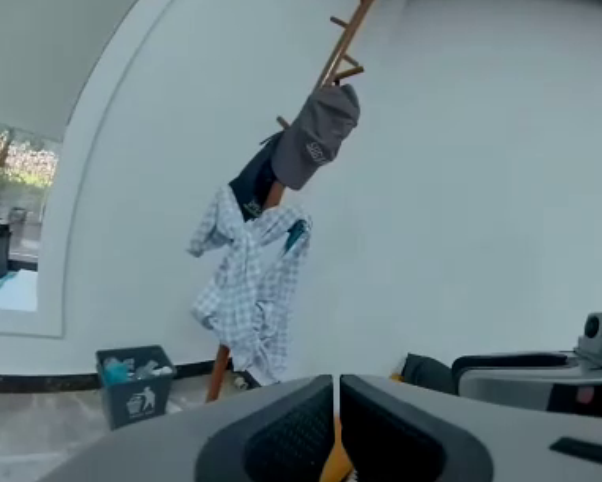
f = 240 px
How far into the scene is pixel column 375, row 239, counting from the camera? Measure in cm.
Estimated at 99.0 cm.
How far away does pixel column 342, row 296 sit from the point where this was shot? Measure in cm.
Estimated at 103.3 cm.
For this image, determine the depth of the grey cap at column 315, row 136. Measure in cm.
The grey cap at column 315, row 136 sits about 49.5 cm away.
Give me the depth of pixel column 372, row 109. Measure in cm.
114.7 cm or so.
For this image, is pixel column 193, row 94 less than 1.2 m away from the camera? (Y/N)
Y
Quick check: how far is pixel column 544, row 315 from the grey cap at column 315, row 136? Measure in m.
Estimated: 0.888 m.
